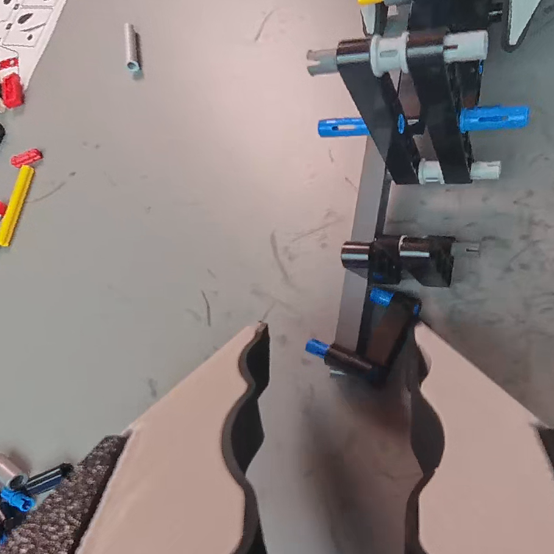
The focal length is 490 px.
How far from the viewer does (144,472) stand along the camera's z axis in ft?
0.275

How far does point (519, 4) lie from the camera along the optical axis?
0.484ft

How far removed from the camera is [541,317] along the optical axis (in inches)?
5.28

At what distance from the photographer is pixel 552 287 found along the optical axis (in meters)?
0.137

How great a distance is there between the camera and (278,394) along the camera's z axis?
0.162 meters

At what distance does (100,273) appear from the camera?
8.73 inches

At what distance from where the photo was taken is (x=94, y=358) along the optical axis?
8.07 inches

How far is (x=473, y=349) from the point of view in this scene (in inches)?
5.49
